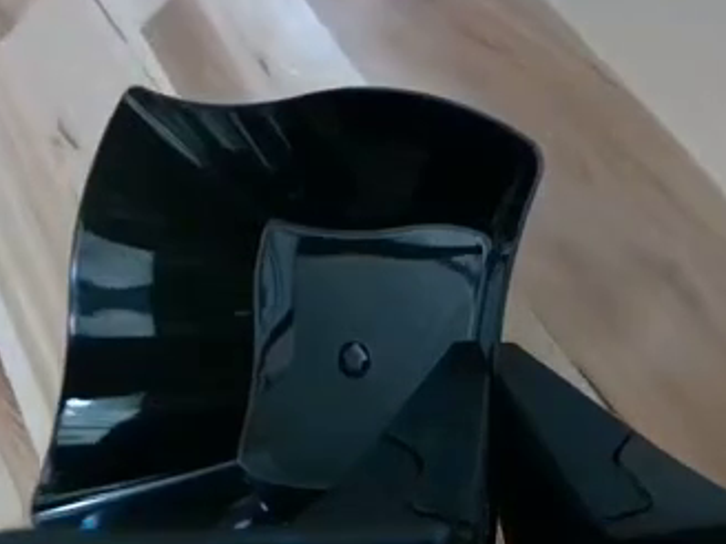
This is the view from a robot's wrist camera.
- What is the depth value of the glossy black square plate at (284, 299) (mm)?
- approximately 127 mm
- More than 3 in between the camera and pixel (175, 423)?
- yep
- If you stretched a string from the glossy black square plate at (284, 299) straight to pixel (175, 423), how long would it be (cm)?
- approximately 3.0 cm
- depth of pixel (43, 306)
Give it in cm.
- approximately 21.0 cm
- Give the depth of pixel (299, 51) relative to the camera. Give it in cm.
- approximately 18.4 cm
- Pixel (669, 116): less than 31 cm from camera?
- yep
